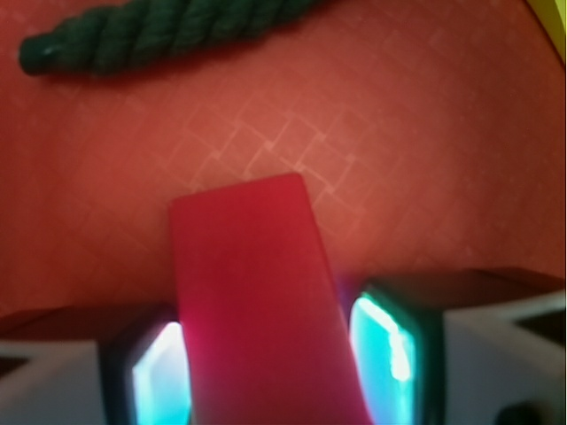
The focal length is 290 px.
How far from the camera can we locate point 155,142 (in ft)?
0.206

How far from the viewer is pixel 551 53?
69 mm

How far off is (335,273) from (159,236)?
1.57 inches

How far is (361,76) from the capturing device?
0.214 feet

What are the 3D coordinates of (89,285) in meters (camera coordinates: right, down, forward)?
(-0.039, 0.015, 0.062)

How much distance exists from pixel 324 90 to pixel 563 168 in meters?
0.068

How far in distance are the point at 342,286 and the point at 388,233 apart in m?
0.016

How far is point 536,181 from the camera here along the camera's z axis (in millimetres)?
69

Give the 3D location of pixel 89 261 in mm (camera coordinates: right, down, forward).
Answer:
(-39, 10, 62)

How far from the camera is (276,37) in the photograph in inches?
2.51

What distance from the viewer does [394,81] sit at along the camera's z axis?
0.215 ft

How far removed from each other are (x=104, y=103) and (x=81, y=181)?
1.8 centimetres

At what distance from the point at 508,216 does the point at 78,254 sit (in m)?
0.101

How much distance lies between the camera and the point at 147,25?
0.053m

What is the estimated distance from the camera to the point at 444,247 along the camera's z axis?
67mm

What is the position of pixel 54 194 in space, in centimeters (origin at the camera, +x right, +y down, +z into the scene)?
(-4.7, -0.5, 6.1)

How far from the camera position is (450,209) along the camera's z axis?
0.067 m
